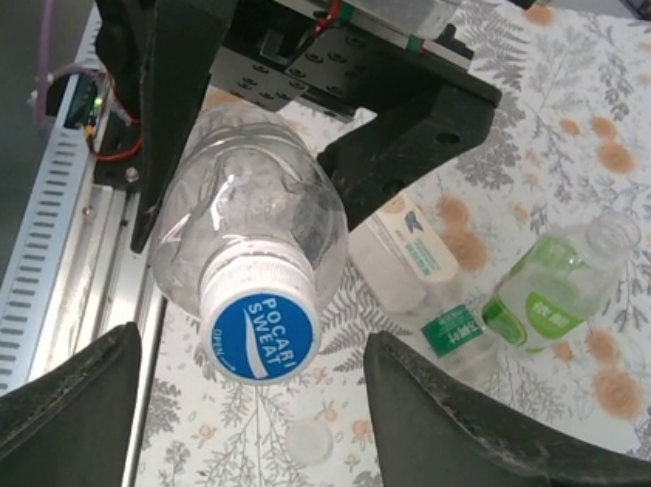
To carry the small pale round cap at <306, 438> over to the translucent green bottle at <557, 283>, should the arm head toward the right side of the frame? yes
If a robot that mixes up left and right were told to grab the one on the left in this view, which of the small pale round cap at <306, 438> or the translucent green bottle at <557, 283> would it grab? the translucent green bottle
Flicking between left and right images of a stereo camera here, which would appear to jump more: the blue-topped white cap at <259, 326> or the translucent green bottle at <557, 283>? the blue-topped white cap
